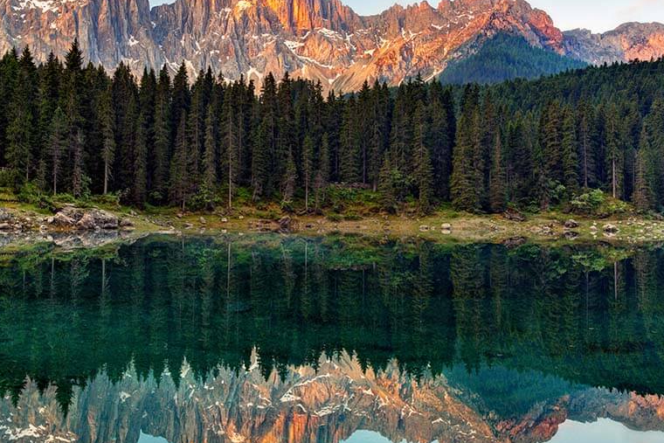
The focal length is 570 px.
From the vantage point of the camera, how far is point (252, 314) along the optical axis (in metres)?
30.1

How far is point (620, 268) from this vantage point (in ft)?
174

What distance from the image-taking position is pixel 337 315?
3068cm

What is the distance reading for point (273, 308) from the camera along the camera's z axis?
105ft

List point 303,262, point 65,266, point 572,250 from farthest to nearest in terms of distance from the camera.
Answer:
point 572,250, point 303,262, point 65,266

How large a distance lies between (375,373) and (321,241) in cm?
5280

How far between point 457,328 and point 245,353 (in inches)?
444

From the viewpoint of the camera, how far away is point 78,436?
13966 millimetres

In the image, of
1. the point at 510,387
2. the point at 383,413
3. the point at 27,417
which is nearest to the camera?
the point at 27,417

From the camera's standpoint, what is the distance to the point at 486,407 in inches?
739

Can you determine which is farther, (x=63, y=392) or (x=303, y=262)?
(x=303, y=262)

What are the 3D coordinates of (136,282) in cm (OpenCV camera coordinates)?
(-1301, 410, 3677)

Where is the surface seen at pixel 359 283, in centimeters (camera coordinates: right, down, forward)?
(181, 435, 4110)

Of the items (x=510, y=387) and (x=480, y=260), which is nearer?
(x=510, y=387)

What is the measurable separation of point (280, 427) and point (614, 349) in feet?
54.2

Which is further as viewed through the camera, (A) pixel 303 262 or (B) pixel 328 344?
(A) pixel 303 262

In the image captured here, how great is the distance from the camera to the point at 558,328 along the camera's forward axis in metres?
29.5

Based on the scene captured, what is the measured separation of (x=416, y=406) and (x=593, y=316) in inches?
706

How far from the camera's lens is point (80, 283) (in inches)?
1378

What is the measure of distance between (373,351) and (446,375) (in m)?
3.30

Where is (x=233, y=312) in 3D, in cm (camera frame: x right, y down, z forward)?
(-535, 490, 3055)

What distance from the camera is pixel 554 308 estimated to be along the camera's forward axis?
34313 mm

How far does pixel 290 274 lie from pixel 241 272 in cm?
398
